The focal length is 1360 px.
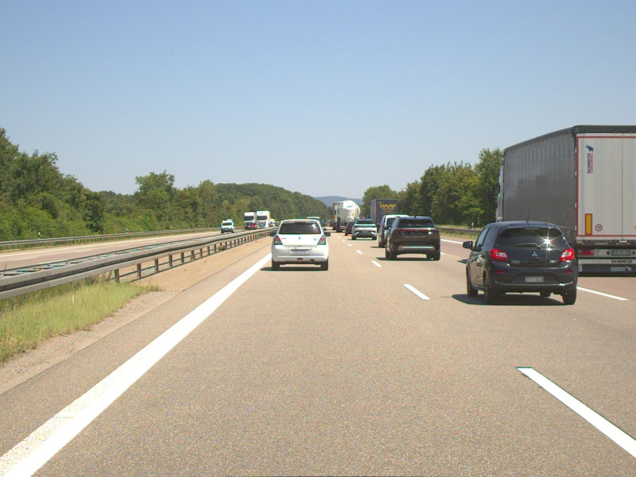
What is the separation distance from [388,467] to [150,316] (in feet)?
43.8

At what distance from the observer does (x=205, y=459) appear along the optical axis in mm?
8705

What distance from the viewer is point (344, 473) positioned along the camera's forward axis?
8181 mm

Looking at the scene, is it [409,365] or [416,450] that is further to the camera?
[409,365]

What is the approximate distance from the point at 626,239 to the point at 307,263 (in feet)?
30.1

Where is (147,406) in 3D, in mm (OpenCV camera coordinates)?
(-1384, 1349, 11060)

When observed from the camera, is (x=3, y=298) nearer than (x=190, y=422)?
No

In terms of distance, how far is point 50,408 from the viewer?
10876 millimetres

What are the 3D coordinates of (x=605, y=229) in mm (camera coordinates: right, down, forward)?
(7423, -215, 35138)

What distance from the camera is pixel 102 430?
385 inches

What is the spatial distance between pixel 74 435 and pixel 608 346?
872 centimetres

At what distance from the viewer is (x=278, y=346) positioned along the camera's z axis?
16206 mm

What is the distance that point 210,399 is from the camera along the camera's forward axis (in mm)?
11673

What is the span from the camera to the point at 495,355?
50.3 feet

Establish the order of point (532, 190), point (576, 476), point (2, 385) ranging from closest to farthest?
point (576, 476) < point (2, 385) < point (532, 190)

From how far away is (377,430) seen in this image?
9908mm

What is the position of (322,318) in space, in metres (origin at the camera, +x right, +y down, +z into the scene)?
(0.08, 1.20, 20.48)

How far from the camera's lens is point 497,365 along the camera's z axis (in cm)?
1424

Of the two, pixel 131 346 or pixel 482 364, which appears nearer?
pixel 482 364

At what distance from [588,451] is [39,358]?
772 cm

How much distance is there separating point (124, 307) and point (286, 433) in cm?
1288

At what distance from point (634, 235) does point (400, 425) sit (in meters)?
26.0

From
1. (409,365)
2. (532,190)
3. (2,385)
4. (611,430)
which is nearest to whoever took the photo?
(611,430)
